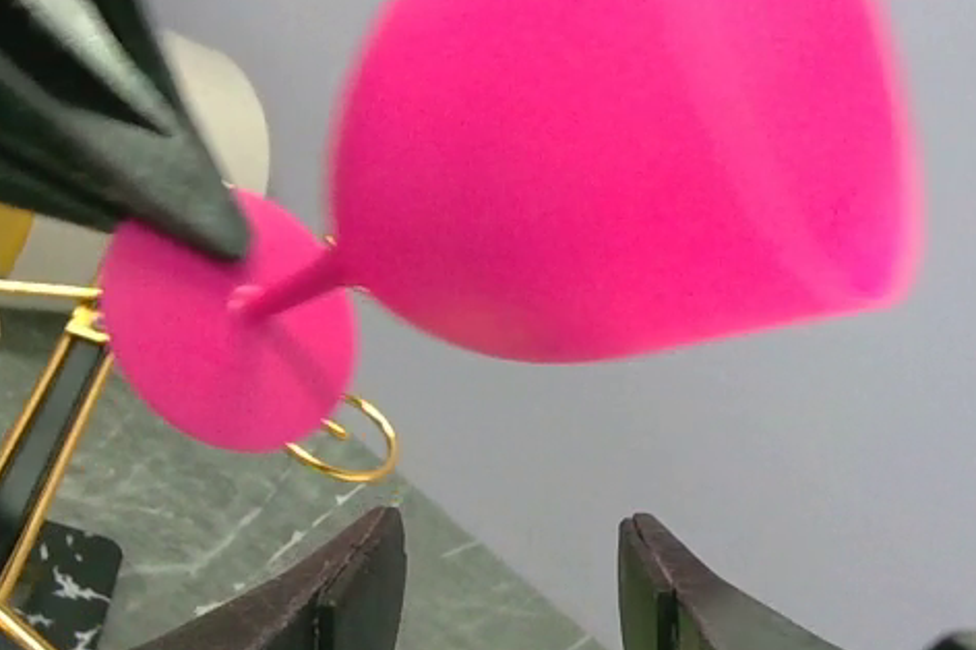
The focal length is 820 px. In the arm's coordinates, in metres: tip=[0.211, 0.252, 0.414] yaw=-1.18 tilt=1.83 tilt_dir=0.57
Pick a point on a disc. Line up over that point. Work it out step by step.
Disc: pixel (240, 381)
Where the gripper would land: (526, 518)
Gap right in the picture ≈ -0.058 m
Gap up in the picture ≈ 0.072 m
Picture right, in the arm's axes = (cos(yaw), sin(yaw)) = (cos(-1.18), sin(-1.18)) = (0.381, -0.925)
Picture up, in the arm's axes = (-sin(yaw), cos(yaw)) = (0.925, 0.381)
Move = gap right * picture right + gap up * picture up = -0.058 * (0.381, -0.925) + 0.072 * (0.925, 0.381) = (0.045, 0.081) m
Goal = tip + move = (0.211, 0.252) + (0.045, 0.081) = (0.256, 0.333) m
Length of the move = sqrt(0.045^2 + 0.081^2) = 0.093 m
Lined up before moving (within 0.02 m)? 0.093 >= 0.02, so no
